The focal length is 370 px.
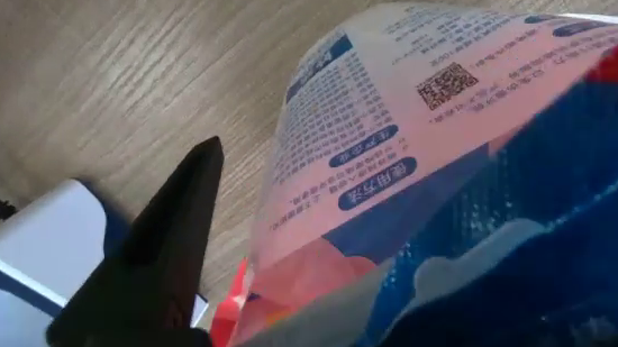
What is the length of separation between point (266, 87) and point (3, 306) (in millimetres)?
150

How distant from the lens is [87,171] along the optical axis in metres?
0.204

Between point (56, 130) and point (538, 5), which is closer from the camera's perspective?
point (538, 5)

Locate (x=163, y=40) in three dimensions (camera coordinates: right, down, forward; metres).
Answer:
(-0.068, -0.062, 0.172)

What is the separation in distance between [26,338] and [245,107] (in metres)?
0.148

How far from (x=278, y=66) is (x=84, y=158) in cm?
11.9

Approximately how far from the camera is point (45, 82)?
0.187 m

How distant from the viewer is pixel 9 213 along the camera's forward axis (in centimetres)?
21.3

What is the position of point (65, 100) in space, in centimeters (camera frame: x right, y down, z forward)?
(-12.4, -3.7, 19.0)

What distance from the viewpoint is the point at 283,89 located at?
17.4 cm

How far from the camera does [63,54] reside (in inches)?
7.10

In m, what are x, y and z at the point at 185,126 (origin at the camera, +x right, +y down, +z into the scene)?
(-0.062, -0.024, 0.187)

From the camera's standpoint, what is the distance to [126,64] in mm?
178

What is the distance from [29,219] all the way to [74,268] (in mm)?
30

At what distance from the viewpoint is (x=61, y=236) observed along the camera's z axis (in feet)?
0.570

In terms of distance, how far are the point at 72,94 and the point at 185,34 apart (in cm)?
7.0

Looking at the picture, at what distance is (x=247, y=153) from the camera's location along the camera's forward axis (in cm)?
18.9

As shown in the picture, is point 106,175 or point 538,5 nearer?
point 538,5

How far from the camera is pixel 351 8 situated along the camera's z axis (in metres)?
0.157

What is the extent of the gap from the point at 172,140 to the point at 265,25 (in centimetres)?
7.6
